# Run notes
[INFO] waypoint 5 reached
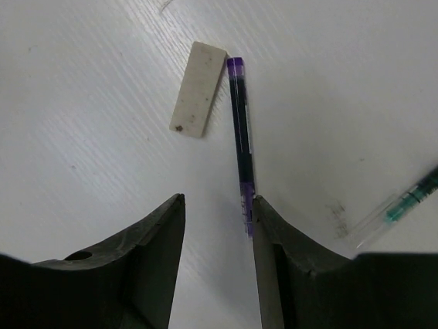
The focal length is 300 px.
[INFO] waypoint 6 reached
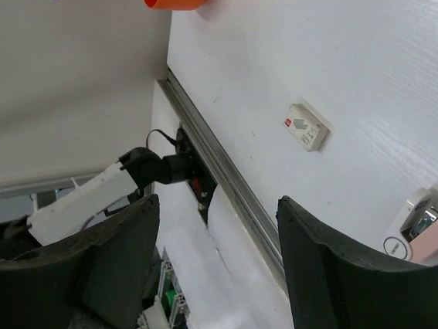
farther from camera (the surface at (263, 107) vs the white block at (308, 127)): The surface at (263, 107).
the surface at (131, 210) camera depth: 4.7 inches.
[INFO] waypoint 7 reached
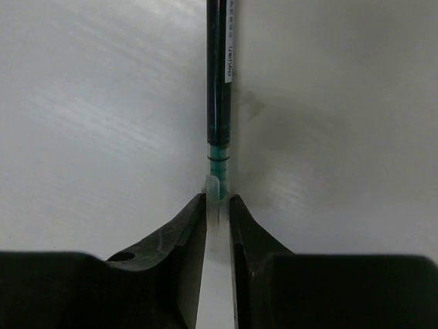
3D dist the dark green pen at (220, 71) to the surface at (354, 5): 2.1 inches.
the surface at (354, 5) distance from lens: 4.1 inches.
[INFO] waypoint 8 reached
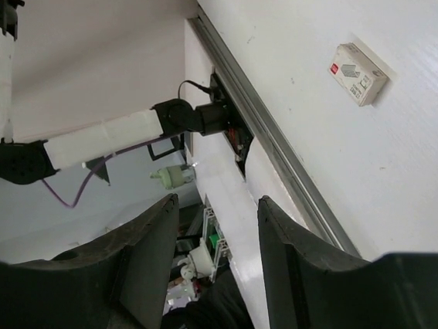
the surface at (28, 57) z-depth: 27.0 inches.
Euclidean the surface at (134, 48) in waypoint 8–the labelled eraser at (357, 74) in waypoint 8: 25.0 inches.
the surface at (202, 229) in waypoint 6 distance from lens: 27.7 inches.
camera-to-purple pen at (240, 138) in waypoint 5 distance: 7.4 inches.
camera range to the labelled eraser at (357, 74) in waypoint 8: 10.3 inches.
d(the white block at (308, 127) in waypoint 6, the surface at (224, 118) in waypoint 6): 8.7 inches.
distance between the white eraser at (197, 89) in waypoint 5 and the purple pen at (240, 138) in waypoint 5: 1.5 inches.
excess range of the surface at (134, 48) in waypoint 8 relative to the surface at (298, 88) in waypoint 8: 15.0 inches.
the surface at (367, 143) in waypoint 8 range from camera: 11.5 inches.
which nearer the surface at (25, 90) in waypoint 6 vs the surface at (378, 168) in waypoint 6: The surface at (378, 168) in waypoint 6.
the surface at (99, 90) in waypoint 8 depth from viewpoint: 32.3 inches.
